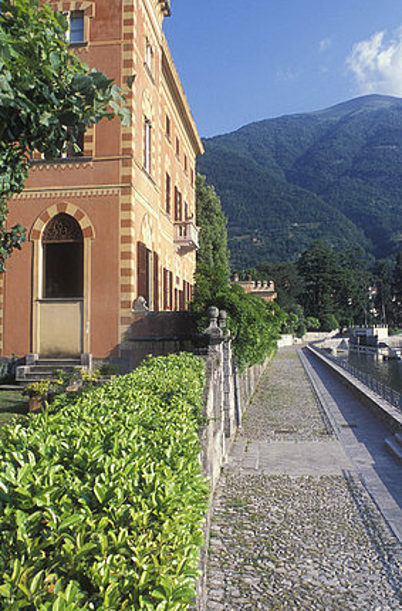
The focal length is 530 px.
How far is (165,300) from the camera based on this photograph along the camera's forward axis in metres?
22.1

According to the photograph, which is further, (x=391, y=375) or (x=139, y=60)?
(x=391, y=375)

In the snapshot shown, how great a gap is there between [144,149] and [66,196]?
11.6 feet

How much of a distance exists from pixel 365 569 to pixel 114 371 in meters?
11.0

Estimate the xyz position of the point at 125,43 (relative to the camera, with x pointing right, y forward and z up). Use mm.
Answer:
(-2434, 16695, 8476)

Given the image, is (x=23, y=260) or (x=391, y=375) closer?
(x=23, y=260)

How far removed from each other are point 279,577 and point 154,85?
1847 cm

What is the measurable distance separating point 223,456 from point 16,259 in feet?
33.1

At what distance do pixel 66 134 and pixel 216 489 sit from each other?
6.06 metres

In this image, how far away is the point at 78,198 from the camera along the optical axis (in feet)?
54.9

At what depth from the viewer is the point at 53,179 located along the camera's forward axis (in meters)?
16.9

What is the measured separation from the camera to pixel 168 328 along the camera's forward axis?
53.9 feet

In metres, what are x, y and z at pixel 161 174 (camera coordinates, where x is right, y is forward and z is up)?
(-1.64, 21.60, 5.45)

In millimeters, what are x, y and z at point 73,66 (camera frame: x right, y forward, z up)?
(-1718, 6979, 3220)

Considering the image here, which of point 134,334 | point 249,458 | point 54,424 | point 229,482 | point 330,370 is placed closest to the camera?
point 54,424

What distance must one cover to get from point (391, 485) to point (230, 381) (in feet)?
18.2

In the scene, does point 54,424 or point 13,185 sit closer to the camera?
point 54,424

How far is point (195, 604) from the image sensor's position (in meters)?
3.43

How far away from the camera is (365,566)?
5.99 meters

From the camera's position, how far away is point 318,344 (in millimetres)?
75353

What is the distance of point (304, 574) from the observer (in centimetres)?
578

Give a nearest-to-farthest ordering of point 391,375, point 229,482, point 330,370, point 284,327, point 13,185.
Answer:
point 13,185 → point 229,482 → point 330,370 → point 391,375 → point 284,327

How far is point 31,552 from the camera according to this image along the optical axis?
2.54 metres
